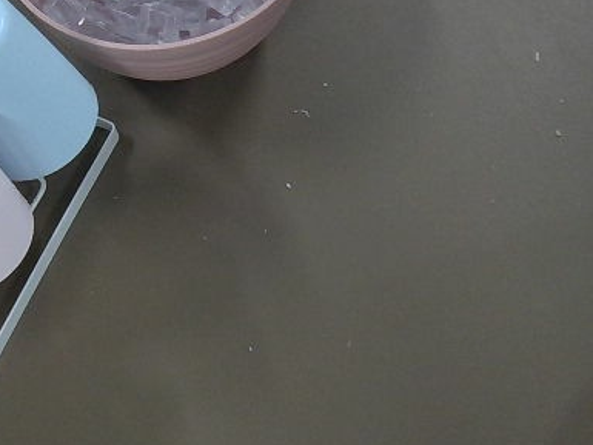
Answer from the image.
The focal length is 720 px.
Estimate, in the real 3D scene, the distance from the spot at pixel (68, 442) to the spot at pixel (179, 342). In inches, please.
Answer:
3.4 inches
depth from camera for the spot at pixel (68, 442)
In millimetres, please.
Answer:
409 millimetres
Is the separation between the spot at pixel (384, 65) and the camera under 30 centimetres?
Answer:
Nope
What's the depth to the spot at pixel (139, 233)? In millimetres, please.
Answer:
455 millimetres
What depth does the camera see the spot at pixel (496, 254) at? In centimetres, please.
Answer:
45.6 centimetres
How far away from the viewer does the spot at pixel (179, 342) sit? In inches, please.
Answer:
17.0 inches
